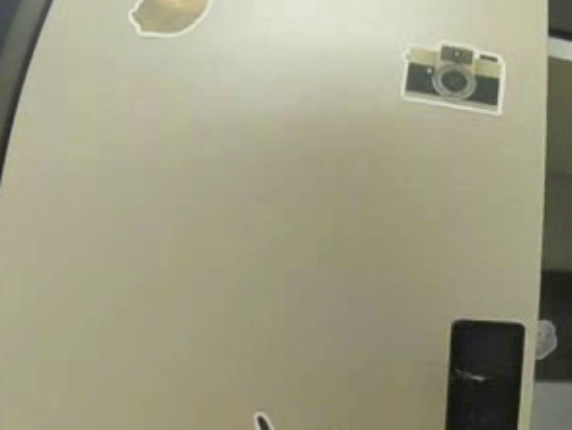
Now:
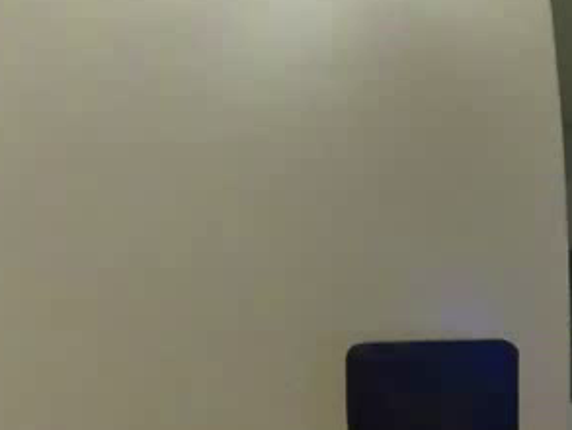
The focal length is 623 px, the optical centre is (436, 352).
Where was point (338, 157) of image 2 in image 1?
[428, 223]
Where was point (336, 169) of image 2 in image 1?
[427, 229]
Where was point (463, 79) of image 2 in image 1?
[495, 186]
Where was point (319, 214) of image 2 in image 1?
[416, 252]
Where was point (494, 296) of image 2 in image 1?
[499, 301]
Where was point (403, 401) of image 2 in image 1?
[473, 344]
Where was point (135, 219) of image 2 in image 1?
[315, 242]
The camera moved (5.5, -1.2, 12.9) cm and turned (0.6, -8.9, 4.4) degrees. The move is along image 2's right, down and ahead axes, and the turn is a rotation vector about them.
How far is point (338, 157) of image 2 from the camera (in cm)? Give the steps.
Same point in image 1: (428, 223)
Lens distortion: too large to triangulate
Estimated depth ≈ 13.2 cm
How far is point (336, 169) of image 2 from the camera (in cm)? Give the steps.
Same point in image 1: (427, 229)
Lens distortion: too large to triangulate
Estimated depth ≈ 13.2 cm
